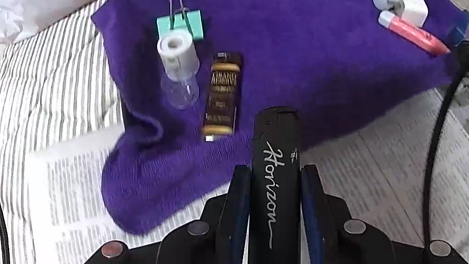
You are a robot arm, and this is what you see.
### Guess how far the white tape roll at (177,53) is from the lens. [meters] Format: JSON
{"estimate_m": 0.200}

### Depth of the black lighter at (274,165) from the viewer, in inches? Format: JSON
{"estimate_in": 4.6}

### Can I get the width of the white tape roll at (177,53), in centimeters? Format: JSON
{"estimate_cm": 2.7}

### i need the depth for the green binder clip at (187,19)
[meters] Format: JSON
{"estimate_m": 0.238}

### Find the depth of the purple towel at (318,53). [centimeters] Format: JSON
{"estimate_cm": 24.3}

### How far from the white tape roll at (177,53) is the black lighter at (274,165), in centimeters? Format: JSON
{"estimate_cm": 12.6}

